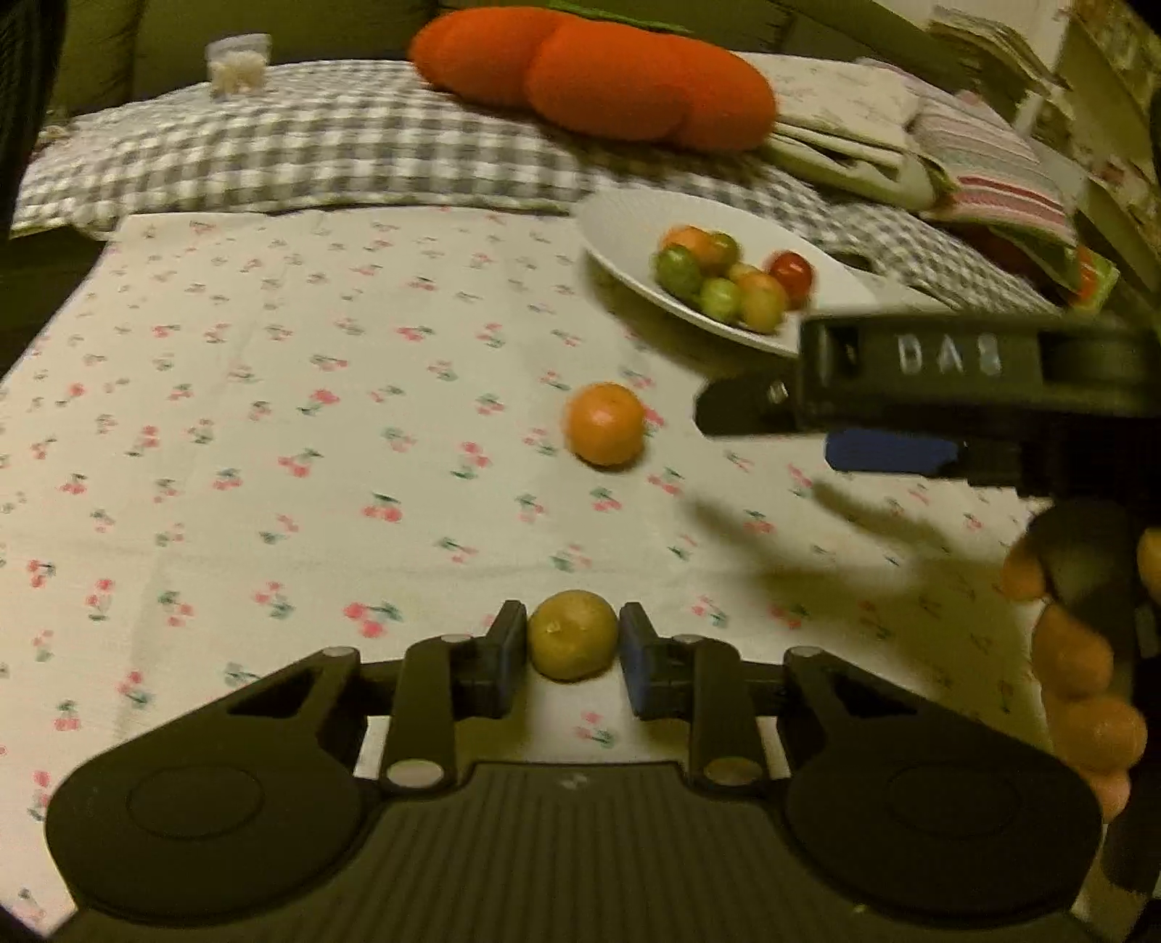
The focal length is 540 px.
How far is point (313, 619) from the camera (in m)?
0.16
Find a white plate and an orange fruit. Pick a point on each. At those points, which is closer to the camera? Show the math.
White plate: pixel (622, 224), depth ~ 34.0 cm
Orange fruit: pixel (602, 417), depth ~ 21.3 cm
Depths: 21.3 < 34.0
Closer to the camera: orange fruit
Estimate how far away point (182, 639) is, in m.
0.14
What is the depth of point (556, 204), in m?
0.37
